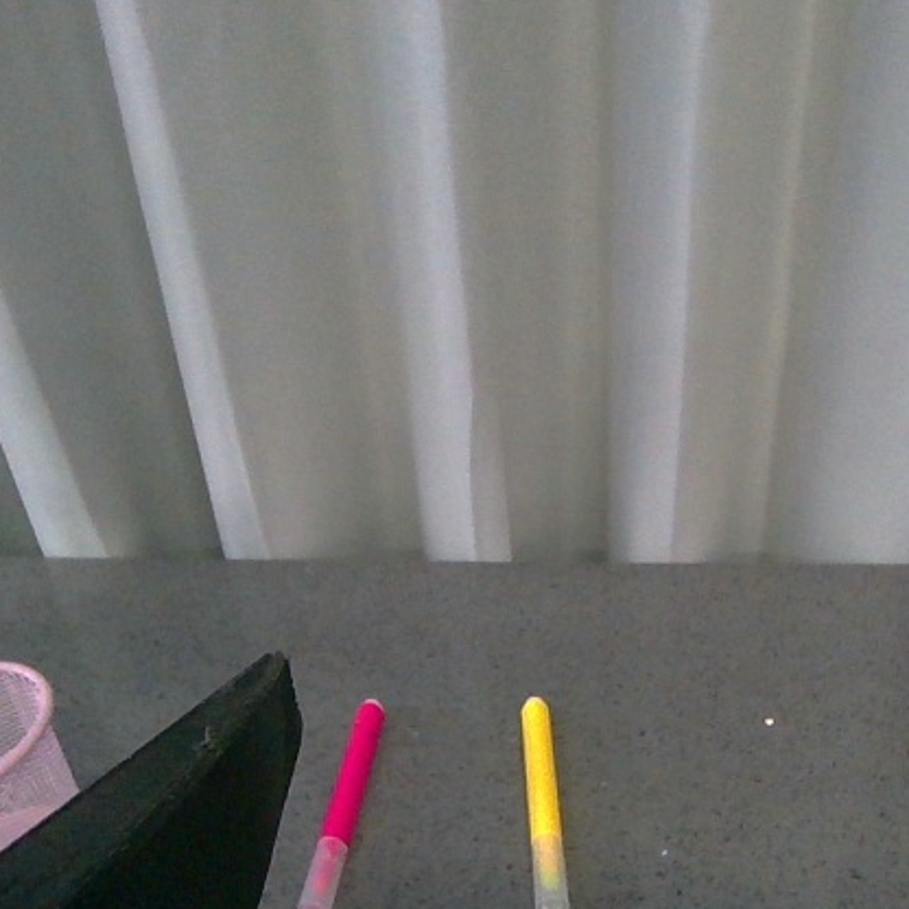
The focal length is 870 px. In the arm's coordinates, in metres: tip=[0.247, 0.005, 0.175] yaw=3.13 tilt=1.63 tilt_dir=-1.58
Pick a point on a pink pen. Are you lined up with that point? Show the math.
Pink pen: pixel (341, 816)
Where the gripper would land if lowered straight down: below the image
Offset right in the image ≈ -0.131 m
Offset up in the image ≈ 0.235 m
Image right, in the arm's axes = (cos(yaw), sin(yaw)) = (cos(3.13), sin(3.13)) = (-1.000, 0.012)
Image up, in the arm's axes = (-sin(yaw), cos(yaw)) = (-0.012, -1.000)
Move = offset right × image right + offset up × image up = -0.131 × (-1.000, 0.012) + 0.235 × (-0.012, -1.000) = (0.128, -0.237) m
Target = tip + move = (0.247, 0.005) + (0.128, -0.237) = (0.375, -0.232) m
Length of the move = √(0.128² + (-0.237)²) = 0.269 m
Lined up (within 0.02 m)? 0.269 ≥ 0.02, so no
